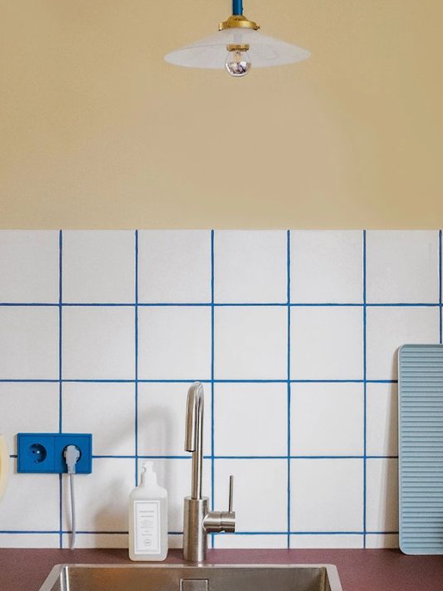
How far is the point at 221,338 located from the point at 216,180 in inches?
12.9

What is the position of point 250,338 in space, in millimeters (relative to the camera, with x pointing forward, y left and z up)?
(1780, -60, -90)

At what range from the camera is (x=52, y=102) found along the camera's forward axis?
1.80 m

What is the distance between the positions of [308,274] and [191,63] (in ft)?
1.72

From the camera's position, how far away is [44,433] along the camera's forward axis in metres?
1.78

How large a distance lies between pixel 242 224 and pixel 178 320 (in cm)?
24

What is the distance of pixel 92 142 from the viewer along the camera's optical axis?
180 centimetres

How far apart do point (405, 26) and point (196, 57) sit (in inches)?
22.3

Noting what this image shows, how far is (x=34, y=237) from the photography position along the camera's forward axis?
180 cm

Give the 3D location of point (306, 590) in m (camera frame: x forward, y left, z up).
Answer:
(1.63, -0.16, -0.57)

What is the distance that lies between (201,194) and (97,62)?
35 centimetres

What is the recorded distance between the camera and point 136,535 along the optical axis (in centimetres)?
166

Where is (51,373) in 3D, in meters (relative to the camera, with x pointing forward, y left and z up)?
(1.79, 0.36, -0.16)

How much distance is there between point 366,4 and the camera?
1781 mm

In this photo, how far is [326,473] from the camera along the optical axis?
1.76 m

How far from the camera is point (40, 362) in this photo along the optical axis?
5.87ft

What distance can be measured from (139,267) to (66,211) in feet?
0.63

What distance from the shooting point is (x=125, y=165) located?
5.89 ft
